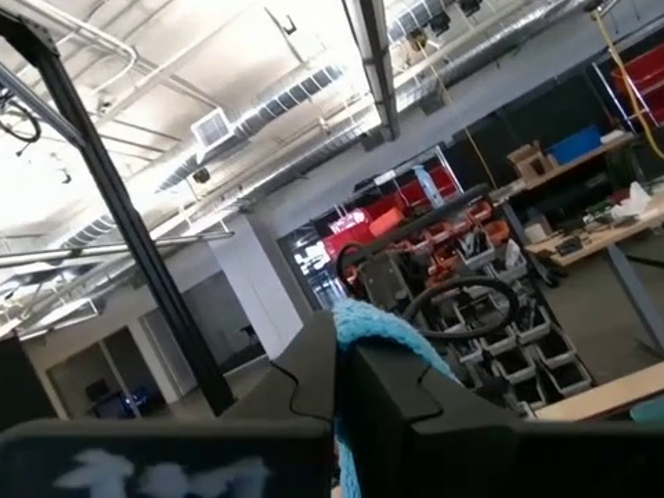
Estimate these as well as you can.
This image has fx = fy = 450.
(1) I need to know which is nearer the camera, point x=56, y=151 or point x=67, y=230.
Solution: Point x=56, y=151.
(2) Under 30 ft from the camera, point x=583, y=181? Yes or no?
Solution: Yes.
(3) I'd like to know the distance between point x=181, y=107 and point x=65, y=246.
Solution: 5.5 ft.
